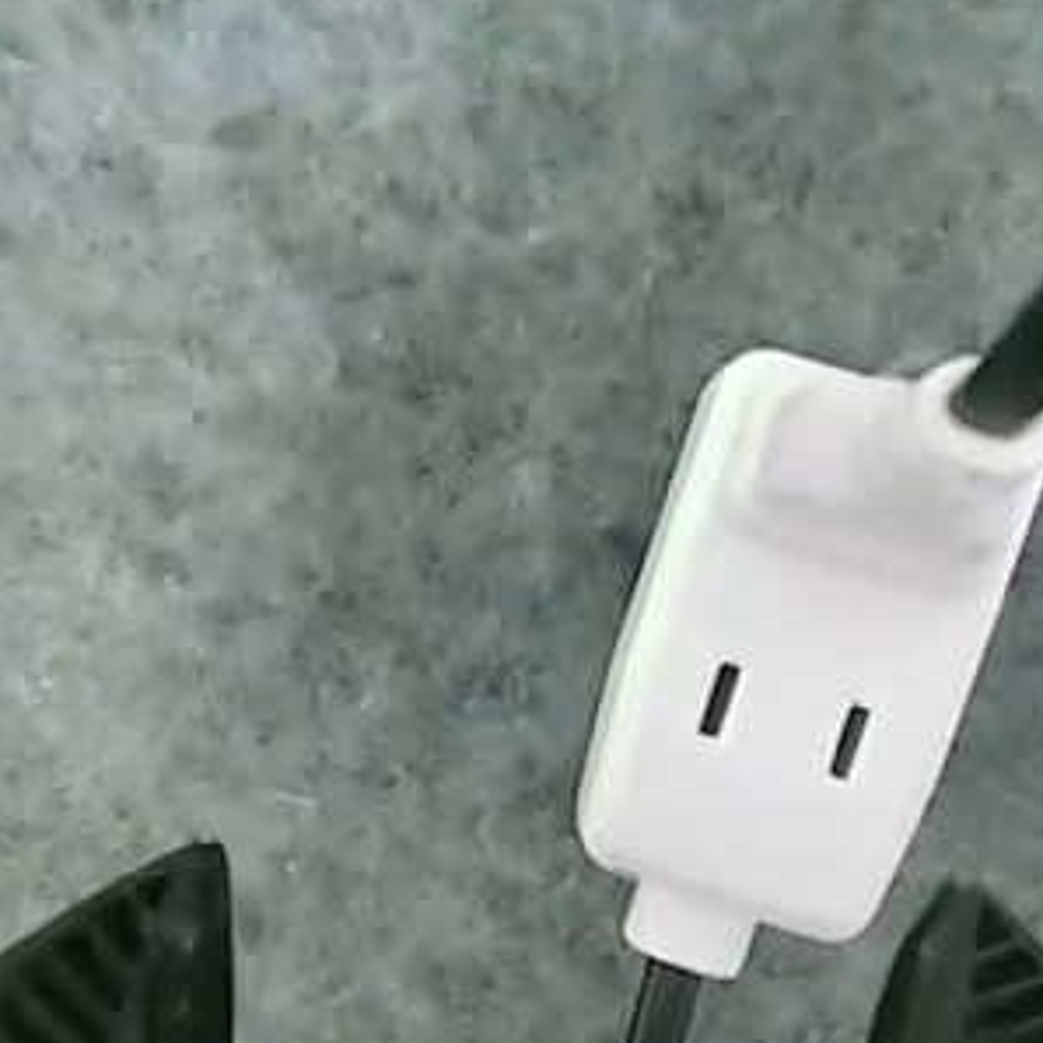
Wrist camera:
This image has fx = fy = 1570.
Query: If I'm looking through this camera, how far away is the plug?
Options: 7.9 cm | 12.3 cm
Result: 12.3 cm
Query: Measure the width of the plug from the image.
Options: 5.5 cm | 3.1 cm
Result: 3.1 cm
